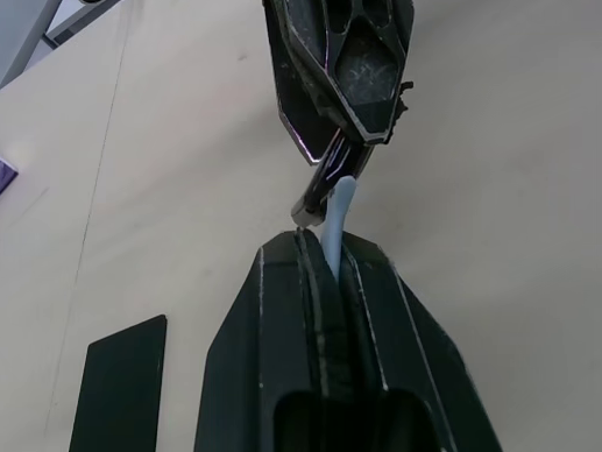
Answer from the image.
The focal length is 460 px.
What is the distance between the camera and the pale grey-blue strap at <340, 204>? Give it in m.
0.084 m
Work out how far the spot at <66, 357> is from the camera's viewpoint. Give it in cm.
25.6 cm
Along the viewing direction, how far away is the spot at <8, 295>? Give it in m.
0.329 m
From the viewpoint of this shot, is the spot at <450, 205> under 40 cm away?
yes
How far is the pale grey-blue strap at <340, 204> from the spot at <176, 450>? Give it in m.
0.155 m
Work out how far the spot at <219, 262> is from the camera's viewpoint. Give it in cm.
23.7 cm
